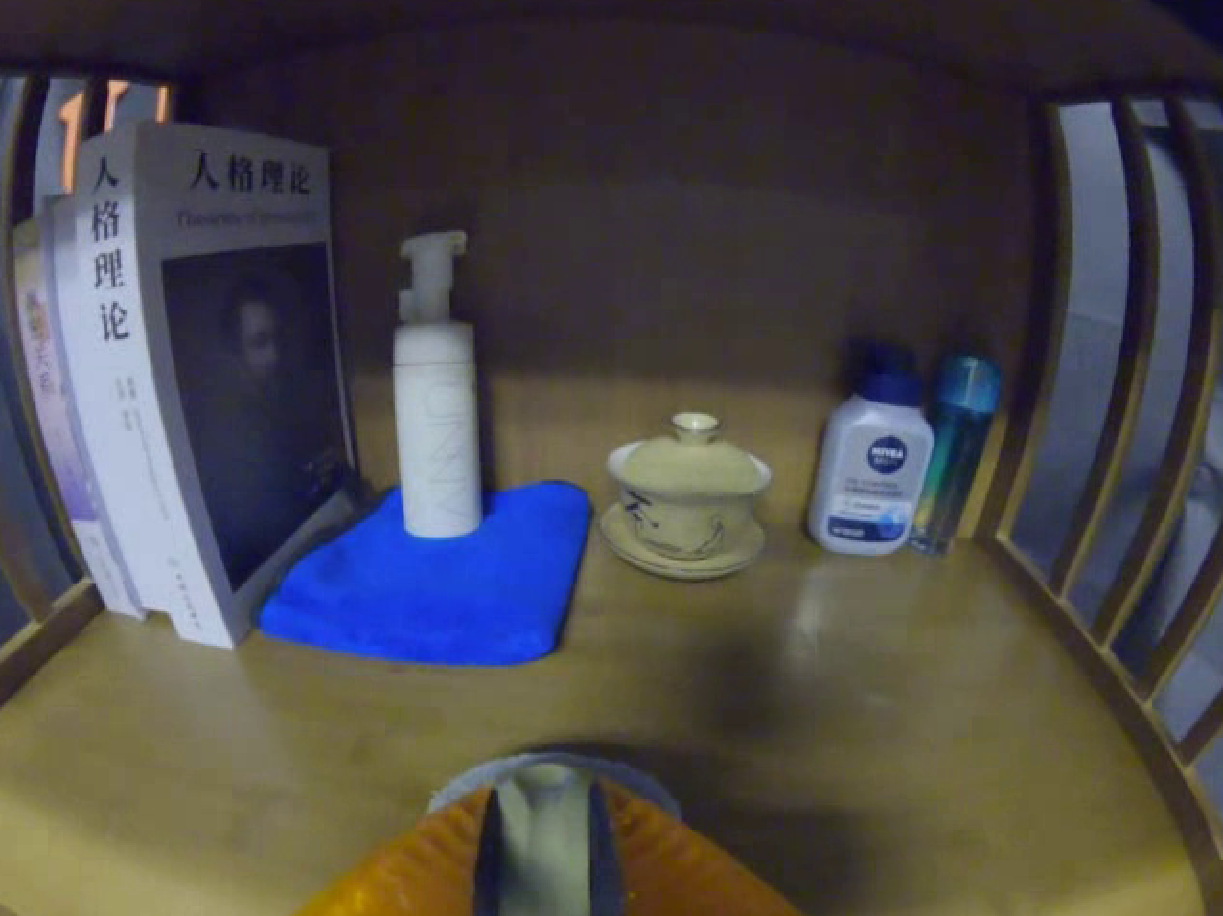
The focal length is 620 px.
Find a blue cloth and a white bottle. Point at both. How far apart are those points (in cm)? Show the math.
Blue cloth: pixel (397, 598), depth ≈ 26.1 cm
White bottle: pixel (875, 445), depth ≈ 29.2 cm
Offset in the image plane ≈ 25.3 cm
Depth offset = 29.2 − 26.1 = 3.1 cm
Straight-line distance = √(offset in the image plane² + depth offset²) = √(25.3² + 3.1²) = 25.5 cm
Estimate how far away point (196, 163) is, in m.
0.165
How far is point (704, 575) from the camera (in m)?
0.296
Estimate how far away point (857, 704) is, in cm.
22.3
